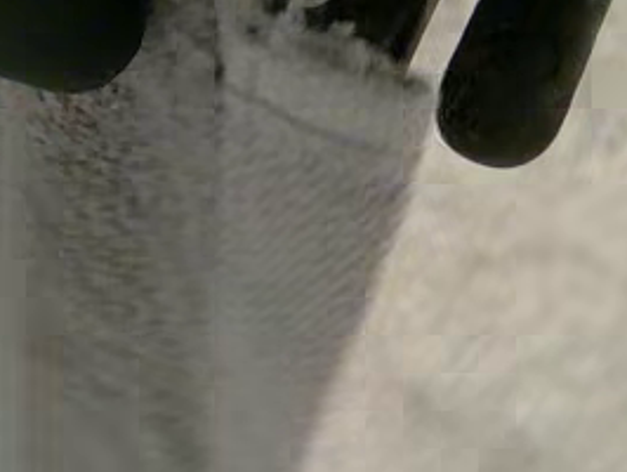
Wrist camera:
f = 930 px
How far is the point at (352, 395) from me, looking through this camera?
66.8 centimeters
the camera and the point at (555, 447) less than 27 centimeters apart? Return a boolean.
false
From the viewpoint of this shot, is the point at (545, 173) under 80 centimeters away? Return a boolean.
true
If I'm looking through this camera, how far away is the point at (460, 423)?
65.2 centimeters
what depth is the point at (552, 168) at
62.7 centimeters
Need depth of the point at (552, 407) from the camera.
63.8 centimeters
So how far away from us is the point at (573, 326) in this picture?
63.1 centimeters
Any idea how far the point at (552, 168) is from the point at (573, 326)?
10.3 centimeters
